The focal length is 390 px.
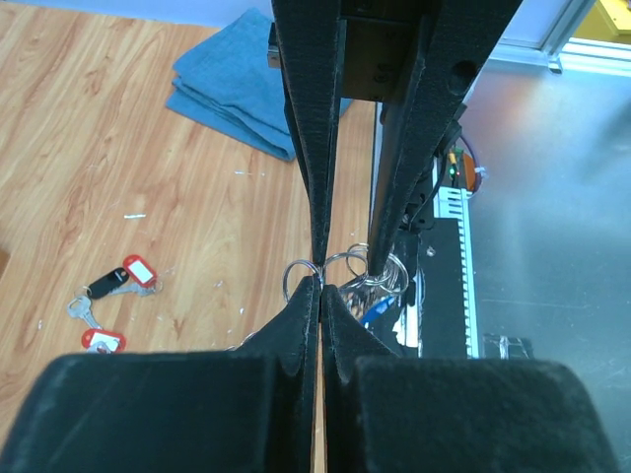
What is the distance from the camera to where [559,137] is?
23.00 inches

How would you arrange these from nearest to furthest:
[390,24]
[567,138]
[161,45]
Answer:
[390,24], [567,138], [161,45]

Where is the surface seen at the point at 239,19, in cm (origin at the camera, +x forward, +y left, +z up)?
(61.3, 13.3, 35.5)

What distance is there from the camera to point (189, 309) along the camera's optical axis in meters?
0.433

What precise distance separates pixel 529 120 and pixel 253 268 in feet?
1.580

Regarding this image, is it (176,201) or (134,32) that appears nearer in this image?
(176,201)

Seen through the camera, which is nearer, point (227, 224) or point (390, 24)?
point (390, 24)

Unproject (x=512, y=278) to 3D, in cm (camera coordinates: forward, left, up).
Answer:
(47.3, -23.5, -4.7)

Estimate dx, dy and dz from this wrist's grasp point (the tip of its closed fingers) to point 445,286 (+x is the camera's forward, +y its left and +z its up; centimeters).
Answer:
(31.3, -14.9, -3.7)

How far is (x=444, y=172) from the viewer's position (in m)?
0.526

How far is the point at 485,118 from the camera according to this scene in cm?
59.3

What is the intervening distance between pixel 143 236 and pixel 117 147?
150mm

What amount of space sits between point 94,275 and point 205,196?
160 millimetres

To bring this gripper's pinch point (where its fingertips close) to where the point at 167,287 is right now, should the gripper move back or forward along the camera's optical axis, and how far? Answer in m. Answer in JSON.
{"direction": "forward", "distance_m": 0.294}

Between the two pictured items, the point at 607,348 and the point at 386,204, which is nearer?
the point at 386,204

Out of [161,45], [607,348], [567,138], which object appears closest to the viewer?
[607,348]

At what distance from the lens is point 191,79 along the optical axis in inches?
22.10

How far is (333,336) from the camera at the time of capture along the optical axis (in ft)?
0.289

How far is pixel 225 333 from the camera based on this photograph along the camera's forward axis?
42.4cm

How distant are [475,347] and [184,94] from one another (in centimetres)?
52.6

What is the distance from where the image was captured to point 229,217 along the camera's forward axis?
1.603 ft

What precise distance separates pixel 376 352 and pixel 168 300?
406 mm

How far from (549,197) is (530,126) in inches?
5.15

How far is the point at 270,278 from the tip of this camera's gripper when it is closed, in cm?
31.3

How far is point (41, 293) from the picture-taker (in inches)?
16.98

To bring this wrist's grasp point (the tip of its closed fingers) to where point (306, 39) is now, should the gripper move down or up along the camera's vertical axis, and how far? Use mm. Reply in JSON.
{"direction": "up", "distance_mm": 75}

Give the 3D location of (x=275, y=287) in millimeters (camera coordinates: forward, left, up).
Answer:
(451, 54, -55)
